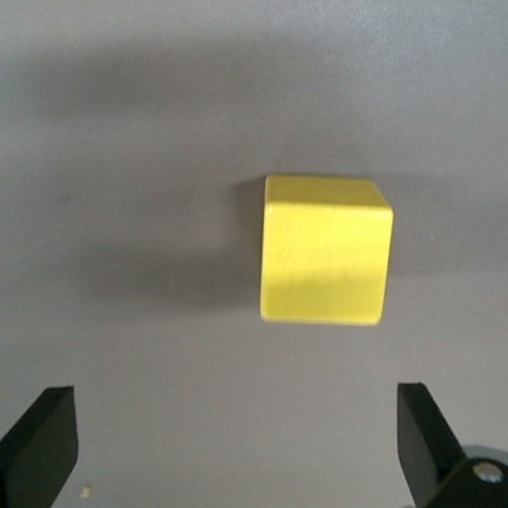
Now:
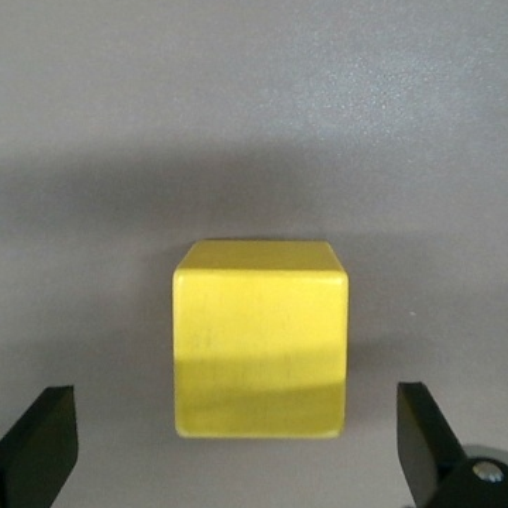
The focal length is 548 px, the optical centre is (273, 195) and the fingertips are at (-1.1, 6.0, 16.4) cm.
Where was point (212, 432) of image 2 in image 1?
[286, 316]
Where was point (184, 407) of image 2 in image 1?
[268, 301]
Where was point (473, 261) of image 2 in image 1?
[484, 199]
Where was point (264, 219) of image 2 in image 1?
[322, 156]
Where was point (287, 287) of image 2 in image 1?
[348, 219]
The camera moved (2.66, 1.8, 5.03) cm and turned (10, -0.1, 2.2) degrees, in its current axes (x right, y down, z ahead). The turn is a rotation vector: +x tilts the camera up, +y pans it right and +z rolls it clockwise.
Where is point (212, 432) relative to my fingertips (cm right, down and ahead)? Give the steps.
In image 1: (286, 316)
Lens distortion: small
Corrected for the turn = (286, 316) rotated by (-10, 0.1, -2.2) degrees = (295, 421)
Disparity in x = 295 - 212 = 83 px
Pixels from centre = 295 - 273 = 22 px
Depth = (focal length * move right - pixels from centre * move ahead) / disparity = (548 * 2.66 - 22 * 5.03) / 83 = (1457.68 - 110.66) / 83 = 1347.02 / 83 = 16.2 cm
Right of the camera = (x - centre x) * depth / focal length = (212 - 273) * 16.2 / 548 = -1.8 cm
Down from the camera = (y - centre y) * depth / focal length = (432 - 195) * 16.2 / 548 = 7.0 cm
Offset = (right, down, depth) - fingertips = (-1.8, 7.0, 16.2) - (-1.1, 6.0, 16.4) = (-0.7, 1.0, -0.2) cm
Would closing now pinch that exact spot? maybe
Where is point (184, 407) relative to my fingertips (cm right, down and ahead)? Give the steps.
In image 1: (268, 301)
Lens distortion: small
Corrected for the turn = (268, 301) rotated by (-10, 0.1, -2.2) degrees = (275, 405)
Disparity in x = 275 - 184 = 91 px
Pixels from centre = 275 - 273 = 2 px
Depth = (focal length * move right - pixels from centre * move ahead) / disparity = (548 * 2.66 - 2 * 5.03) / 91 = (1457.68 - 10.06) / 91 = 1447.62 / 91 = 15.9 cm
Right of the camera = (x - centre x) * depth / focal length = (184 - 273) * 15.9 / 548 = -2.6 cm
Down from the camera = (y - centre y) * depth / focal length = (407 - 195) * 15.9 / 548 = 6.2 cm
Offset = (right, down, depth) - fingertips = (-2.6, 6.2, 15.9) - (-1.1, 6.0, 16.4) = (-1.5, 0.2, -0.5) cm
Would closing now pinch that exact spot? yes
